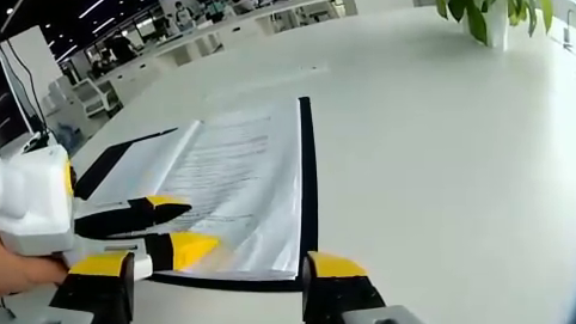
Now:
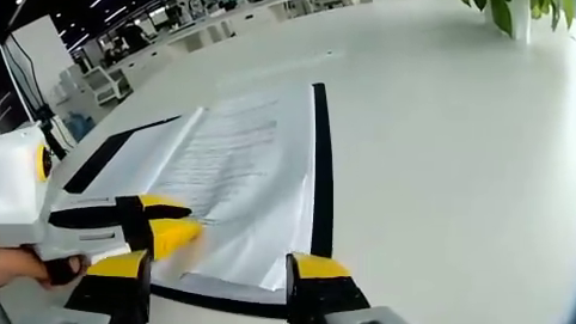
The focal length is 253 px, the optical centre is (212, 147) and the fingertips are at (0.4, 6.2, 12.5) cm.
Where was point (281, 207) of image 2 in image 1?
[279, 208]
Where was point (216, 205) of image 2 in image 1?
[220, 204]
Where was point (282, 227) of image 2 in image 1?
[279, 222]
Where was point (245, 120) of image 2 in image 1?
[239, 131]
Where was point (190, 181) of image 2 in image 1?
[193, 186]
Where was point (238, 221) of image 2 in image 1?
[242, 218]
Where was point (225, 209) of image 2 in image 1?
[228, 208]
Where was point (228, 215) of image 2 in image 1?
[232, 213]
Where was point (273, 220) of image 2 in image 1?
[273, 219]
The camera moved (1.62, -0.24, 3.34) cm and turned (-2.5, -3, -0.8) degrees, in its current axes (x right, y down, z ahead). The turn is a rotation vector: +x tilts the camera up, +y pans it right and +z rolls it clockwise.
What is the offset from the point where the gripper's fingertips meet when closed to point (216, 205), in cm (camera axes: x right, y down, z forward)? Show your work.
Same point in image 1: (220, 204)
Lens distortion: small
With the camera's turn undone = (220, 204) rotated by (2.5, 3, 0.8) degrees = (232, 193)
Shift in x = 232 − 216 = 16 px
Pixels from centre = 232 − 212 = 20 px
Depth = (focal length × move right − pixels from centre × move ahead) ÷ shift = (253 × 1.62 − 20 × 3.34) ÷ 16 = (409.86 − 66.8) ÷ 16 = 343.06 ÷ 16 = 21.4 cm
Right of the camera = (x − centre x) × depth ÷ focal length = (216 − 212) × 21.4 ÷ 253 = 0.3 cm
Down from the camera = (y − centre y) × depth ÷ focal length = (205 − 147) × 21.4 ÷ 253 = 4.9 cm
From the fingertips = (right, down, depth) − fingertips = (0.3, 4.9, 21.4) − (0.4, 6.2, 12.5) = (-0.1, -1.3, 8.9) cm
Between the fingers? no
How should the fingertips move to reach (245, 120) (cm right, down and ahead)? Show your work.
Same point in image 1: (239, 131)
Lens distortion: small
With the camera's turn undone = (239, 131) rotated by (2.5, 3, 0.8) degrees = (253, 120)
Shift in x = 253 − 245 = 8 px, too small to triangulate
Depth by eye ≈ 33.1 cm
Right of the camera ≈ 4.4 cm
Down from the camera ≈ -3.7 cm
From the fingertips = (right, down, depth) − fingertips = (4.4, -3.7, 33.1) − (0.4, 6.2, 12.5) = (4.0, -9.9, 20.6) cm
Between the fingers? no
